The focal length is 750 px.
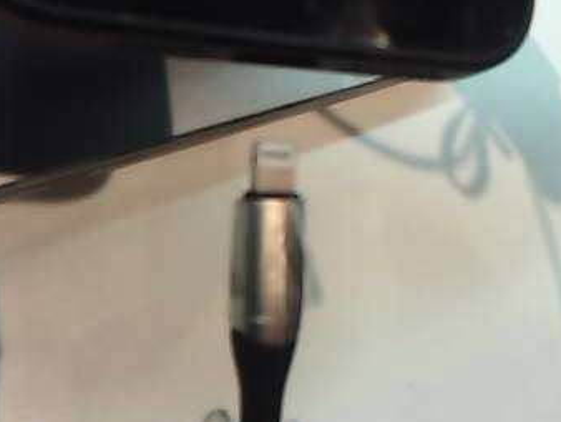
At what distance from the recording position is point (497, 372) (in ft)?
0.791

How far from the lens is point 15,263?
16.3 cm

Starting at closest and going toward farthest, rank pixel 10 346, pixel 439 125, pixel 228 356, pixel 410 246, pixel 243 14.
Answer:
pixel 243 14, pixel 10 346, pixel 228 356, pixel 410 246, pixel 439 125

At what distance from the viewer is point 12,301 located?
16.1cm

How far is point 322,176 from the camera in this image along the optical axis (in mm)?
221

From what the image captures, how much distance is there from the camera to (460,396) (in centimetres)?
22.9

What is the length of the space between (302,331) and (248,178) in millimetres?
43

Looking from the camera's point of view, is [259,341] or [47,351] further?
[47,351]

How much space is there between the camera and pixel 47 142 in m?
0.154

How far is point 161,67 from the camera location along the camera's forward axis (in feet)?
0.576

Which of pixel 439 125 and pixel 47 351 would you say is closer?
pixel 47 351

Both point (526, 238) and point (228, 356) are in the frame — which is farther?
point (526, 238)

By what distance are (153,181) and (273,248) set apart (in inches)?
3.89

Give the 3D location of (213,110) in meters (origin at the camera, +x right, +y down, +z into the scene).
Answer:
(-0.016, -0.024, 0.182)

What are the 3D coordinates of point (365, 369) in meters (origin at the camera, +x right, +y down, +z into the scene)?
(0.024, 0.043, 0.210)

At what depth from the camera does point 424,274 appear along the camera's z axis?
0.235 meters

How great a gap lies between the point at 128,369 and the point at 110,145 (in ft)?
0.162

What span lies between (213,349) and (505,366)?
0.109 metres

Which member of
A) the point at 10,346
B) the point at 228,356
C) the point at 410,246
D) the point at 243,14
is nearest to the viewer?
the point at 243,14

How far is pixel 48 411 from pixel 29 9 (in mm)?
99

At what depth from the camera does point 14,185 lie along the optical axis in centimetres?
14.9

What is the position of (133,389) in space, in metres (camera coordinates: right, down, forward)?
(-0.032, 0.039, 0.170)

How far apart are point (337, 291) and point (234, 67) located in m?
0.069
